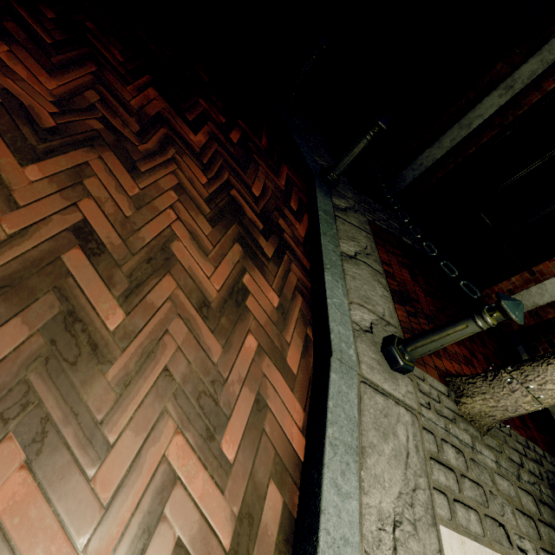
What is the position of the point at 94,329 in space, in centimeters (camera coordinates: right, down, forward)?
(-81, 23, 123)

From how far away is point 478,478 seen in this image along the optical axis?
6.74 feet

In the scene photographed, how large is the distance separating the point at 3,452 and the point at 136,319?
2.02ft

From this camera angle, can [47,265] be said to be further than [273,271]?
No

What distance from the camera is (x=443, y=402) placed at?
2.31 metres

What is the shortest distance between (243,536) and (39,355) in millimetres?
1093

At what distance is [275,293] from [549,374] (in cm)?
212

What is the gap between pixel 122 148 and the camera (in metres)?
1.93

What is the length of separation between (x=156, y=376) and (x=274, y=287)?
41.3 inches

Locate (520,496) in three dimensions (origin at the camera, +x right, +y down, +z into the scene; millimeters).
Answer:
(1991, 1792, 2271)

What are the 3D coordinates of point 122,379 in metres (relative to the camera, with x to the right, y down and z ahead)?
(-0.66, 0.44, 1.19)

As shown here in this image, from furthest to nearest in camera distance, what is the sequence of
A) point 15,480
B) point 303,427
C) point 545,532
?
point 545,532 > point 303,427 > point 15,480

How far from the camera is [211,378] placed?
1.42 metres

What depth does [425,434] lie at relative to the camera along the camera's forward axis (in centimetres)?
196

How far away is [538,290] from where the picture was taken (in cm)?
438

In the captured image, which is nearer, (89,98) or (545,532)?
(89,98)

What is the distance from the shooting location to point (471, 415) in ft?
7.80

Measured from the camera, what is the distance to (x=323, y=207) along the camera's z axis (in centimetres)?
301

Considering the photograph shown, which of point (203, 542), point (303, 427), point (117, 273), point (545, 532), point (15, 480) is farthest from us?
point (545, 532)

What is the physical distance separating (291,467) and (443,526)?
1.01 m

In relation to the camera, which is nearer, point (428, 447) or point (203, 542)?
point (203, 542)

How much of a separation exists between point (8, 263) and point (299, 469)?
1.66 m

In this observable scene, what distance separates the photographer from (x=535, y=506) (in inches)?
91.7
